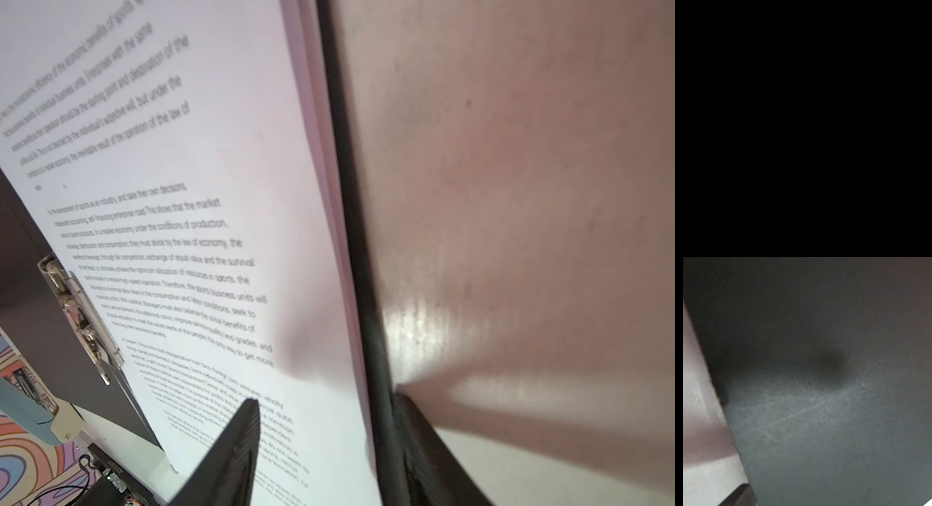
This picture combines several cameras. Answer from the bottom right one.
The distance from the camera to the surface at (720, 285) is 79 mm.
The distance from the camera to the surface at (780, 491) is 134 mm.
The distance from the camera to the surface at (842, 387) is 114 mm.
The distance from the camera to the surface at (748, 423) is 107 mm.
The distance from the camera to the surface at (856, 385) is 116 mm.
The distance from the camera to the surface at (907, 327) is 108 mm.
